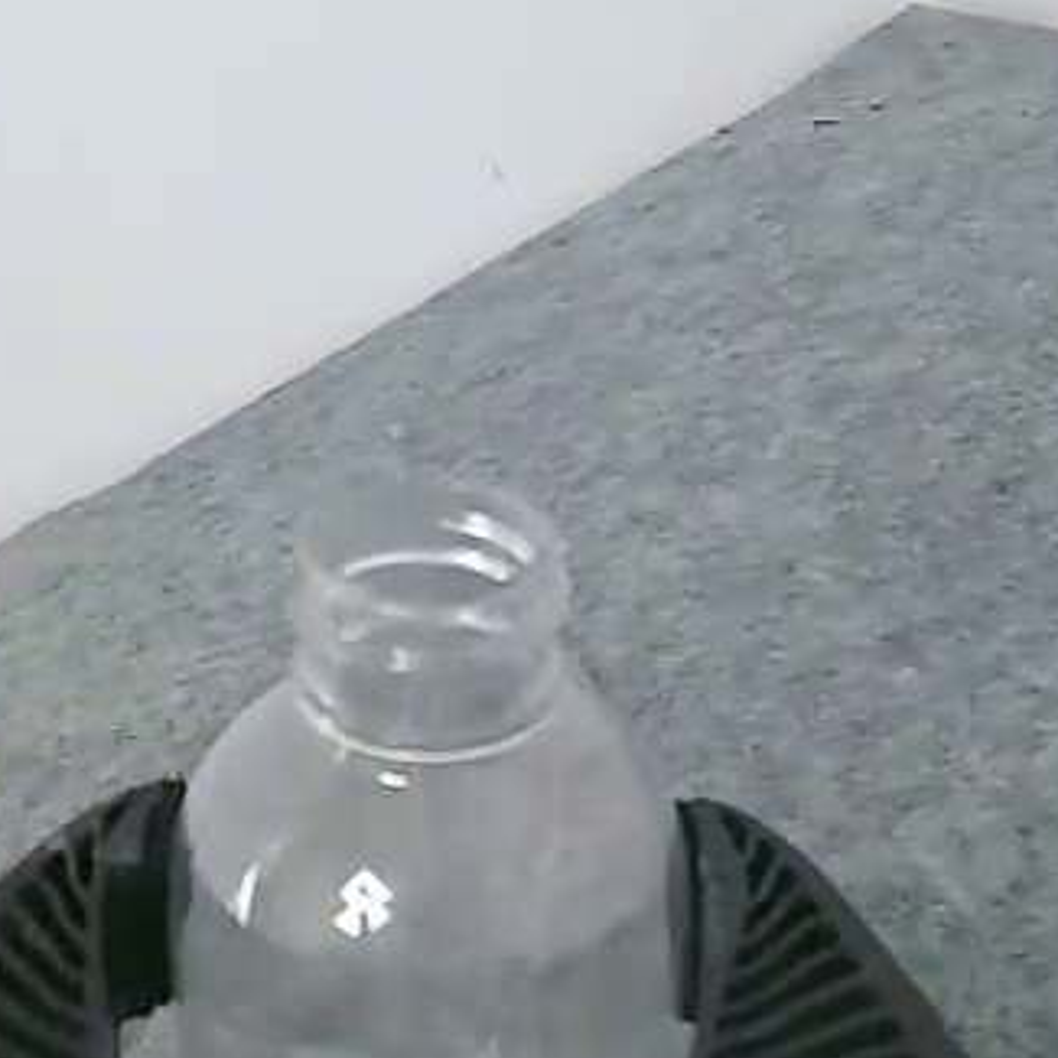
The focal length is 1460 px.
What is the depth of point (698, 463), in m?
0.407
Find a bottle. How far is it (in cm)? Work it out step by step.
Position in the image: (434, 1033)
Endpoints: (183, 898), (665, 898)
Apparent size = 665 − 183 = 482 px
True size ≈ 3.9 cm
Distance = focal length × true size / apparent size = 1460 × 3.9 / 482 = 11.8 cm
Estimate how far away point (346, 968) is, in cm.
11.4
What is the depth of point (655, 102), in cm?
56.2
